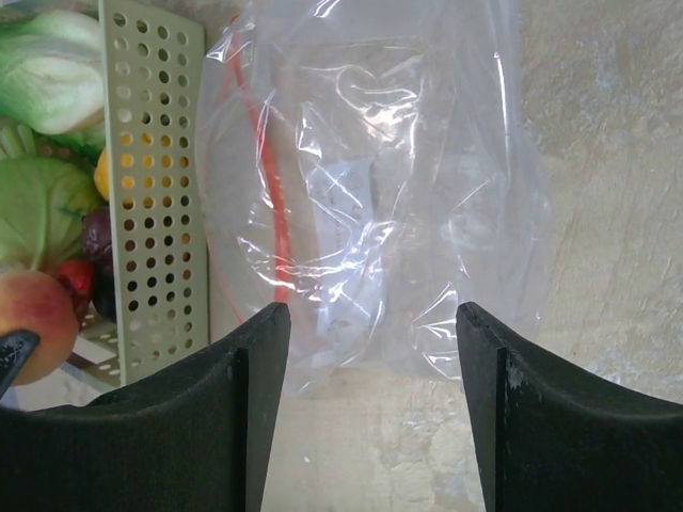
How far would my fingertips travel in a straight line to get to the bag at (372,184)?
Approximately 15.6cm
Is 60cm more than the distance from the fingertips to the orange-pink peach at (14,301)? Reply YES or NO.
YES
